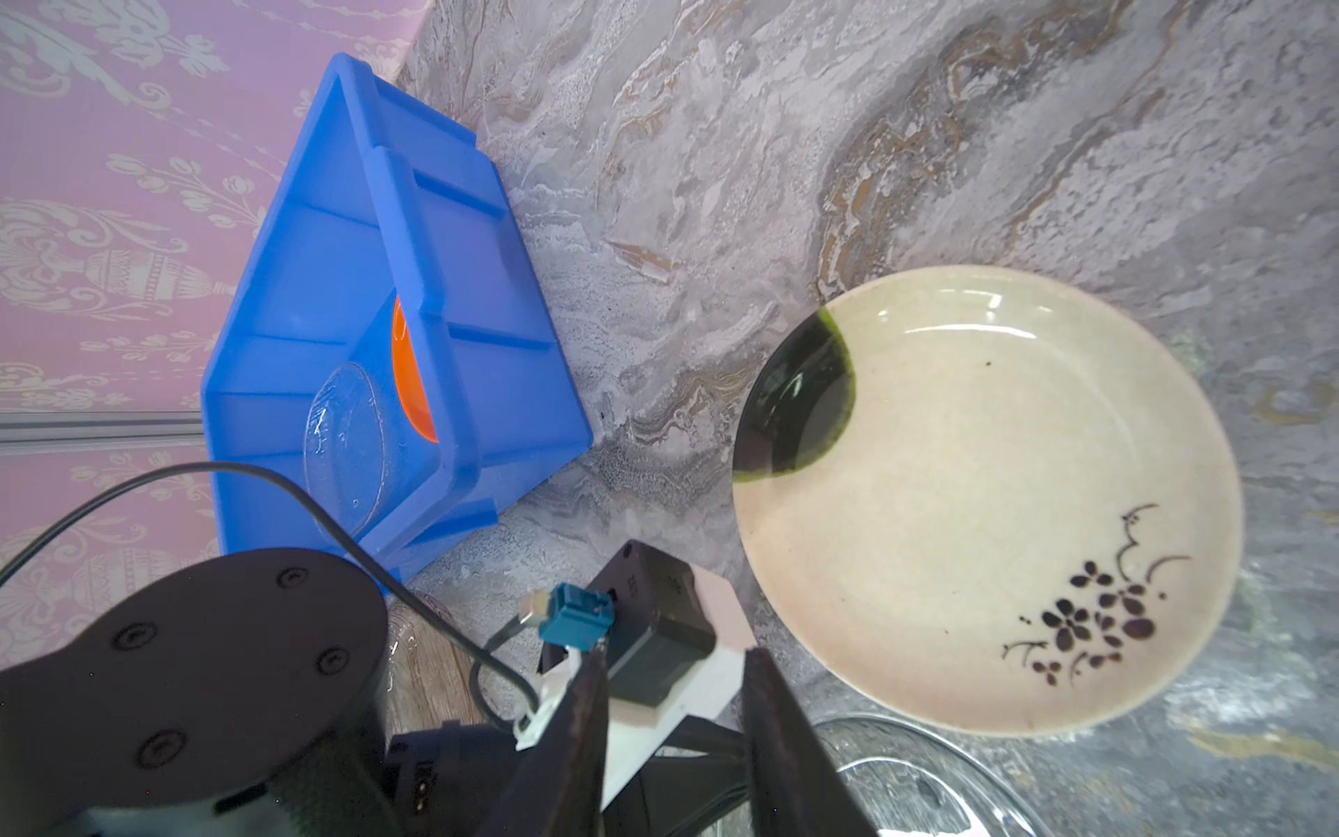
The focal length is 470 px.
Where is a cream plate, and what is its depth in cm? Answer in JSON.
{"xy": [987, 489], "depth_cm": 16.9}
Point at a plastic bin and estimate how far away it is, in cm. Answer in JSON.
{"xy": [388, 222], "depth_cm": 22.4}
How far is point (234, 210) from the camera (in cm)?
50.2
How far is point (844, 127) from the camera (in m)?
0.199
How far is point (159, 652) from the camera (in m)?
0.098
